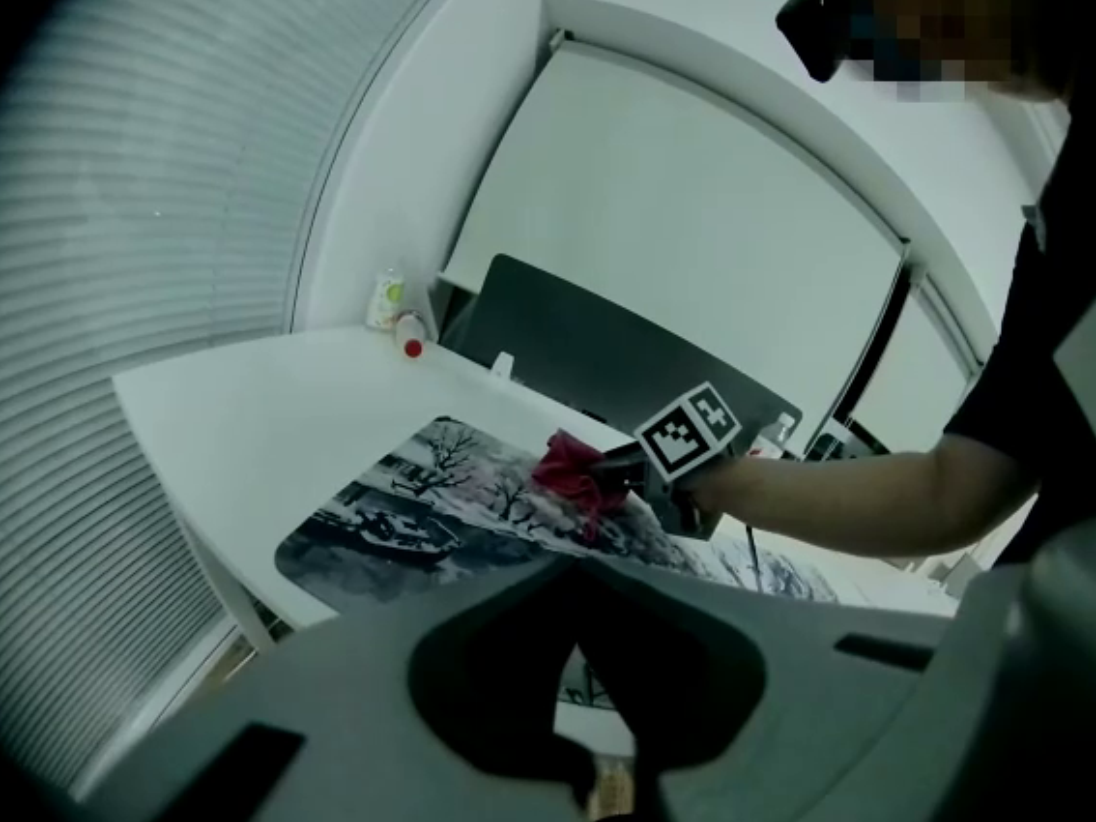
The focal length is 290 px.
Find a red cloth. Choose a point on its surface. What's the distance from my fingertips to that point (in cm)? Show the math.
Where the fingertips would meet: at (595, 553), depth: about 11.0 cm
Red cloth: at (563, 472), depth: about 38.7 cm
Forward = object depth - fingertip depth = 38.7 - 11.0 = 27.7 cm
Right of the fingertips: about -2.5 cm
Down from the fingertips: about 1.9 cm
Distance = sqrt(forward^2 + right^2 + down^2) = sqrt(27.7^2 + (-2.5)^2 + 1.9^2) = 27.9 cm
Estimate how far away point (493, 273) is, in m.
0.58
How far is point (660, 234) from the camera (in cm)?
68.3
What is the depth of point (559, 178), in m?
0.65
